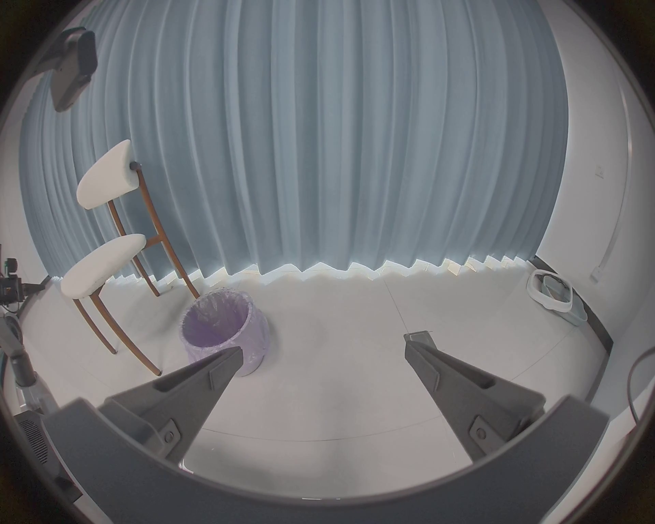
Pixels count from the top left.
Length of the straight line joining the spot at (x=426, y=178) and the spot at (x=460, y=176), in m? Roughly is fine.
0.20

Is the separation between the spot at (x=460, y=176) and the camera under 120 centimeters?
Yes.

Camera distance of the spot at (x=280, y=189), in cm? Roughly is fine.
77

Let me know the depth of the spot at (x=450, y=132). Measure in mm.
583

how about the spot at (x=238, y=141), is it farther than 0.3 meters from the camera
Yes.

